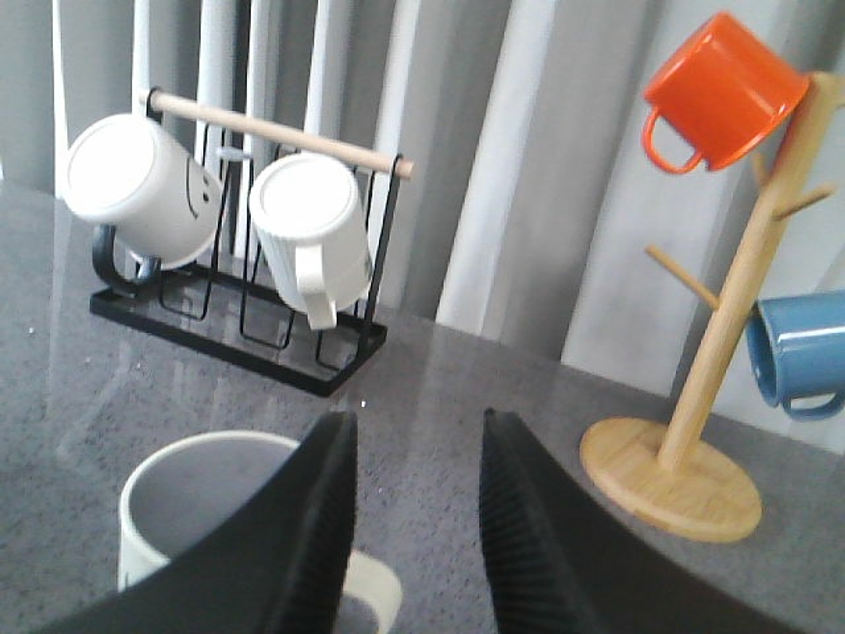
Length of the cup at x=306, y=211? 121 millimetres
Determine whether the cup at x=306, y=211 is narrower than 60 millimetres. no
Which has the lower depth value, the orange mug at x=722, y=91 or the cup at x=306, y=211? the orange mug
